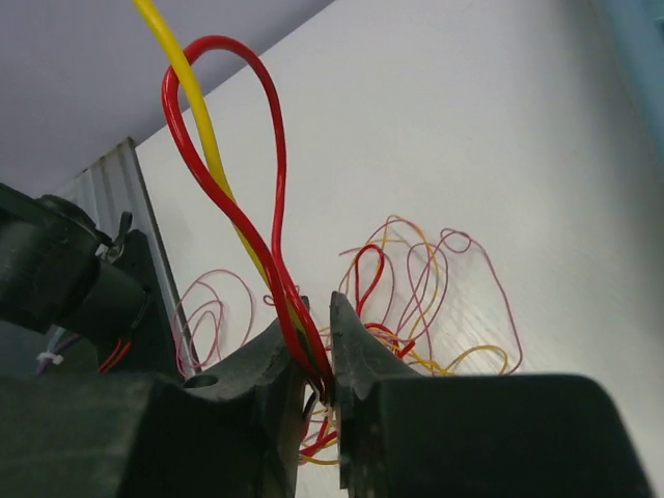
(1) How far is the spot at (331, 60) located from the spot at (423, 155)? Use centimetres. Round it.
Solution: 20 cm
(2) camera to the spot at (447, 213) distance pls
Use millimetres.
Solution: 297 mm
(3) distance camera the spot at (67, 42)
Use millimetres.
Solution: 453 mm
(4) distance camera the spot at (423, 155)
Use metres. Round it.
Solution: 0.33 m
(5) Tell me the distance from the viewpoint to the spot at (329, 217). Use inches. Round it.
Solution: 13 in
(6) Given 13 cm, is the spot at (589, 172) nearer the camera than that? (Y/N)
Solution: N
